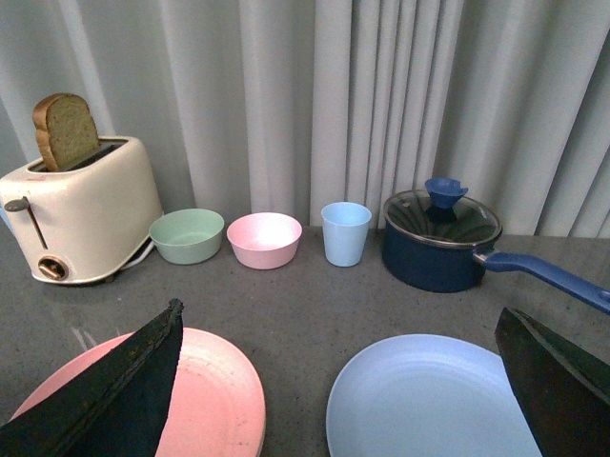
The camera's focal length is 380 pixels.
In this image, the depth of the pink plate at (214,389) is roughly 15.1 in.
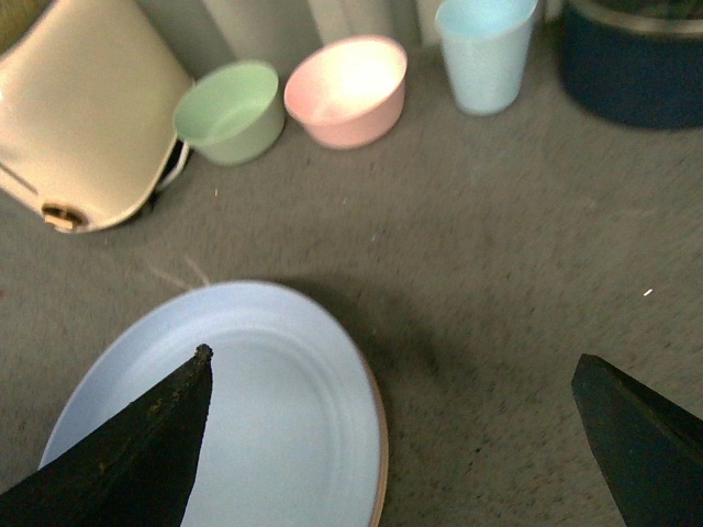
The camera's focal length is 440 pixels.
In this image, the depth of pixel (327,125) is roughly 15.1 in.
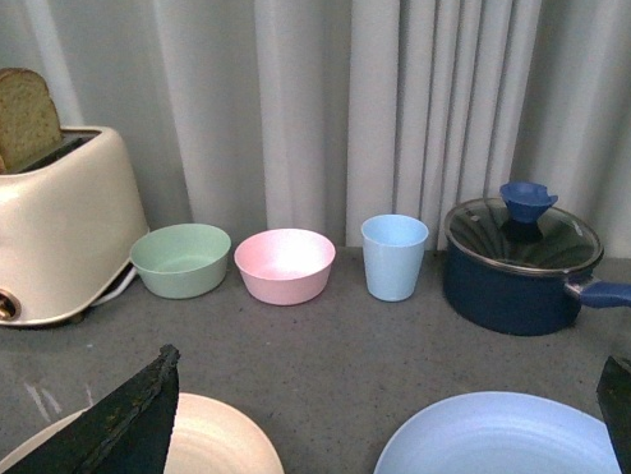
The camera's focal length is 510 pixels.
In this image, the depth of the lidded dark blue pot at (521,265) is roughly 19.2 in.
